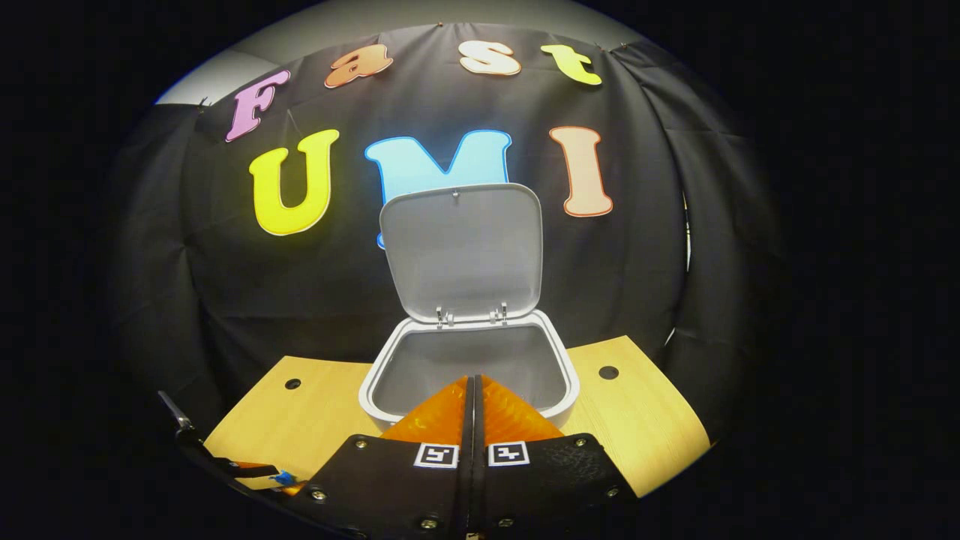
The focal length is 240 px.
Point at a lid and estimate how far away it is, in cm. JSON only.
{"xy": [461, 231], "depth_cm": 26.7}
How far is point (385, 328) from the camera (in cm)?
56.9
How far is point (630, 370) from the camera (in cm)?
47.8
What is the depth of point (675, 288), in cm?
61.5
